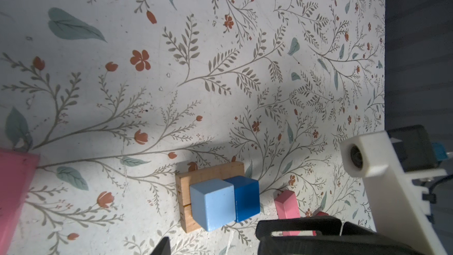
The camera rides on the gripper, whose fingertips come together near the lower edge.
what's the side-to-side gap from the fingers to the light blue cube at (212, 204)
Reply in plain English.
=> My estimate is 0.001 m to the left.
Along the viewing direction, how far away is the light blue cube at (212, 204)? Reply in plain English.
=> 0.141 m from the camera.
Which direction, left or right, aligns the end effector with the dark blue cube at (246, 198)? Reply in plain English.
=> Right!
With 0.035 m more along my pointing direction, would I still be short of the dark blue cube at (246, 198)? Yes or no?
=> yes
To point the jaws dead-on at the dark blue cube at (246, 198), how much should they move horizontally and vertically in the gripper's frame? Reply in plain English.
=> Go 0.030 m to the right and 0.023 m down.
